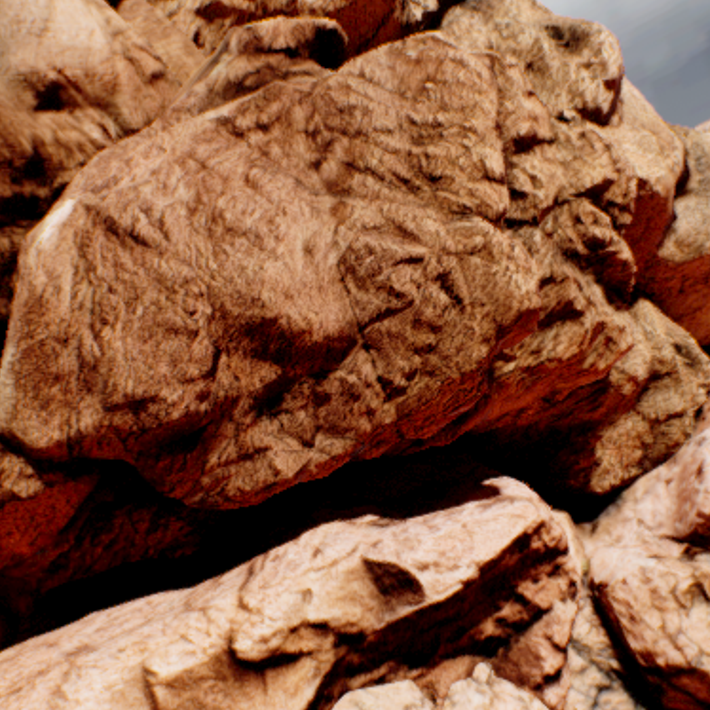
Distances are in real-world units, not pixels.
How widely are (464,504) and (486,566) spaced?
1.66 m

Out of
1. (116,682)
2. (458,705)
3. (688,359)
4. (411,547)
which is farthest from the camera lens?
(688,359)

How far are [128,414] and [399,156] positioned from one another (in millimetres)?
6896

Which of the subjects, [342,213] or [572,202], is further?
[572,202]

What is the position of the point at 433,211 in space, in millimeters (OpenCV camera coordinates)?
(1517, -2697, 11452)

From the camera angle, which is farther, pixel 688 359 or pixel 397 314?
pixel 688 359

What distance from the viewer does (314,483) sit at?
52.3 ft

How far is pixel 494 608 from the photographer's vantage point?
13.8 metres

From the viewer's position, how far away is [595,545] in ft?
55.0

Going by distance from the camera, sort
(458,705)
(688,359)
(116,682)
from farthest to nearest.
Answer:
(688,359), (458,705), (116,682)

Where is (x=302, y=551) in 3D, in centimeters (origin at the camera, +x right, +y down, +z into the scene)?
(-100, 388, 1199)

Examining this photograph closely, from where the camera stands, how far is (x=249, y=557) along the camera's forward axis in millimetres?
13028

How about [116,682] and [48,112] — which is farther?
[48,112]

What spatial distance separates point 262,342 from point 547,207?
22.2ft

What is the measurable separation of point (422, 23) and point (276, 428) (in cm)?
1254

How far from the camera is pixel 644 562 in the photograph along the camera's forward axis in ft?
46.7

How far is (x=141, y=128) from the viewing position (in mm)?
14475

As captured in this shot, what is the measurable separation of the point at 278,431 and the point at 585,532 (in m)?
11.2

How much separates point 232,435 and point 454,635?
6.71 m

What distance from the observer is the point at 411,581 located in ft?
37.3

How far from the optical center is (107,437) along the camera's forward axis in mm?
11041

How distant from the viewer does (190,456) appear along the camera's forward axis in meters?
11.3

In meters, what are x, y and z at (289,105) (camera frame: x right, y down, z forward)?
(-1.26, -4.96, 12.35)
